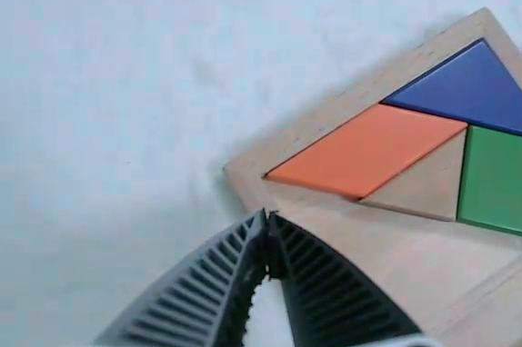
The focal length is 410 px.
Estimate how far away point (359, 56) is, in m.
0.162
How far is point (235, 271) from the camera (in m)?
0.099
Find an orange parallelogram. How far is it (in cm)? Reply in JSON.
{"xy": [368, 152], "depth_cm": 14.5}
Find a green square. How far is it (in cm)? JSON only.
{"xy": [508, 181], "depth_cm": 14.6}
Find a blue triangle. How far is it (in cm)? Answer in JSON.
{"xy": [473, 92], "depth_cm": 15.2}
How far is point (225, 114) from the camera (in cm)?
15.3
